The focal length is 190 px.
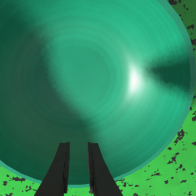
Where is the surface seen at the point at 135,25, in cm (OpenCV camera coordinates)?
(2.3, -4.4, 12.0)

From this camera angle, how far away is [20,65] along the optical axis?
13.0 centimetres

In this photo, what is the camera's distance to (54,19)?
0.118 metres

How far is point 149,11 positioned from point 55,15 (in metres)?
0.054

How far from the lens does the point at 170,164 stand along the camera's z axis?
0.202 meters

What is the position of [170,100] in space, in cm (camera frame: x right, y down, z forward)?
(4.7, 0.2, 13.2)

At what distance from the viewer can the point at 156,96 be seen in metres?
0.140

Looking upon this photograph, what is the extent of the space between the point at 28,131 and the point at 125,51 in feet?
0.305

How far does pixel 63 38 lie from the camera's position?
5.16 inches

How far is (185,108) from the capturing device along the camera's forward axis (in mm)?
122

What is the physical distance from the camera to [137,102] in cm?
15.0

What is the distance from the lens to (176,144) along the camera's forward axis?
0.192 meters

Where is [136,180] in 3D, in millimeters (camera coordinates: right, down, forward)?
(40, 86, 205)

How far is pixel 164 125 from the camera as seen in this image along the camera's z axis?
0.135 meters
